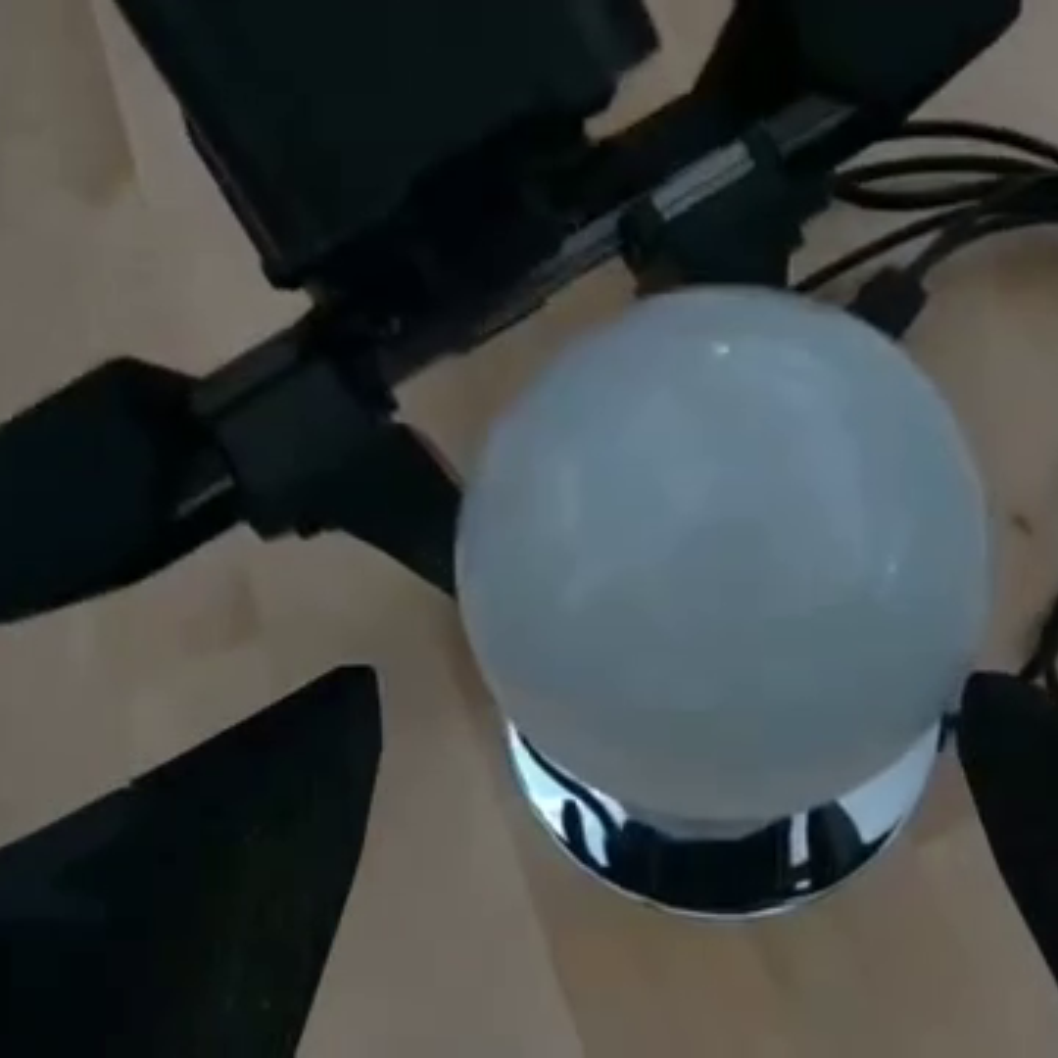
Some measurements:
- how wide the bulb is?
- 0.059 metres
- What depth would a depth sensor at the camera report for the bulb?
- 0.096 metres
